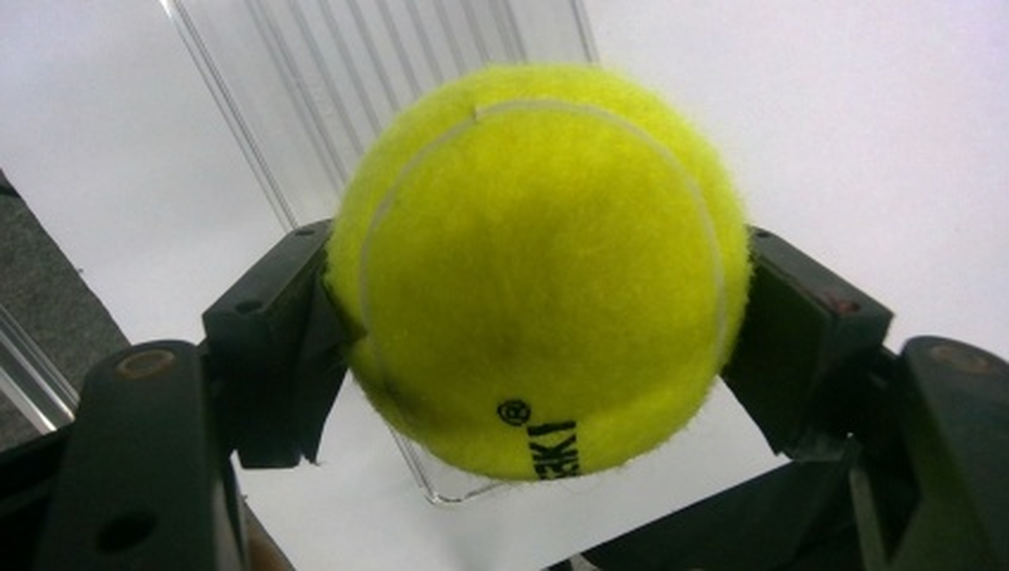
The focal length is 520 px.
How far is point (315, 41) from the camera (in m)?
0.201
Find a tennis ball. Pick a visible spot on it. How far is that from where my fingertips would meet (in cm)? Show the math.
Where the fingertips would meet: pixel (527, 263), depth ≈ 10.8 cm
Tennis ball: pixel (536, 270), depth ≈ 7.5 cm
Ahead = object depth - fingertip depth = 7.5 - 10.8 = -3.3 cm
Right of the fingertips ≈ 0.0 cm
Down from the fingertips ≈ 0.2 cm
Distance = sqrt(ahead^2 + right^2 + down^2) = sqrt((-3.3)^2 + 0.0^2 + 0.2^2) = 3.3 cm
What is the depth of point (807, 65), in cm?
25.2
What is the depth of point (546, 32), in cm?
22.0
